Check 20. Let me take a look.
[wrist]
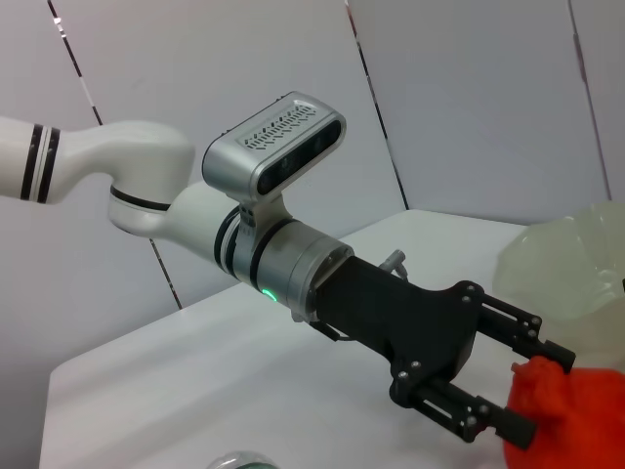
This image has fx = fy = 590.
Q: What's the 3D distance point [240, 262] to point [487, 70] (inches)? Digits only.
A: 17.6
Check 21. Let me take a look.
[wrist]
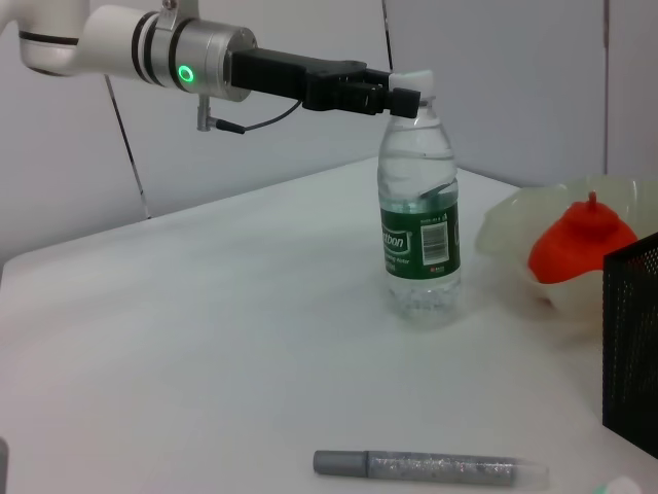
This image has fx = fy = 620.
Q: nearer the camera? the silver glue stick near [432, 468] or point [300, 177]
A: silver glue stick near [432, 468]
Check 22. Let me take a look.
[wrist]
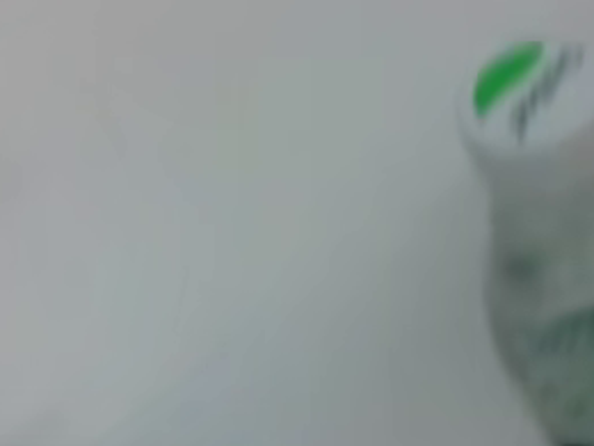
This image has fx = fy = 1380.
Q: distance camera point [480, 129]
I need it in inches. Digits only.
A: 10.4
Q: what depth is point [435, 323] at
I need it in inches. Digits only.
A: 18.4
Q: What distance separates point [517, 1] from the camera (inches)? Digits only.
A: 21.8
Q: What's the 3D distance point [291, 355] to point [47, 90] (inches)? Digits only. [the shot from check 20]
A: 19.1
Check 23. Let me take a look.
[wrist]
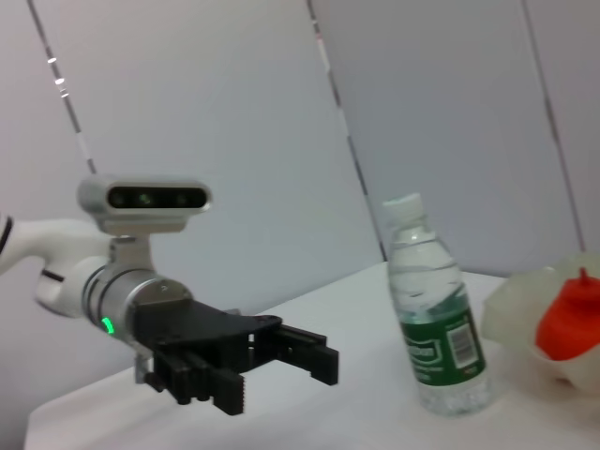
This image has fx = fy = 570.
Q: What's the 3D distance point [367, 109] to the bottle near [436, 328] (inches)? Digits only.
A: 20.5
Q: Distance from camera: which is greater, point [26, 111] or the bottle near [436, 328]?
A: point [26, 111]
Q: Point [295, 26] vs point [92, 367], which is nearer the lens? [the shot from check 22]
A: point [92, 367]
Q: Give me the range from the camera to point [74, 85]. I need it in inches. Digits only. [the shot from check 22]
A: 24.9
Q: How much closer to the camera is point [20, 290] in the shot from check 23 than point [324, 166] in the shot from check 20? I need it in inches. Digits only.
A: 6.1
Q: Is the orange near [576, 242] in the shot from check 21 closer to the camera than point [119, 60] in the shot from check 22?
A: Yes.
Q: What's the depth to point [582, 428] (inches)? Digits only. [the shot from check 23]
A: 15.6
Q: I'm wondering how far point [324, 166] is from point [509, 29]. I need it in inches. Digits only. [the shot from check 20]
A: 14.6
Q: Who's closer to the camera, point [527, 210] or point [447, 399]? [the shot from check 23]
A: point [447, 399]
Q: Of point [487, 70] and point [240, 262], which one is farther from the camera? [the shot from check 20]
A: point [487, 70]
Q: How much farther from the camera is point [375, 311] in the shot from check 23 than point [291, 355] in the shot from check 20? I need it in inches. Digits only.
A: 5.8
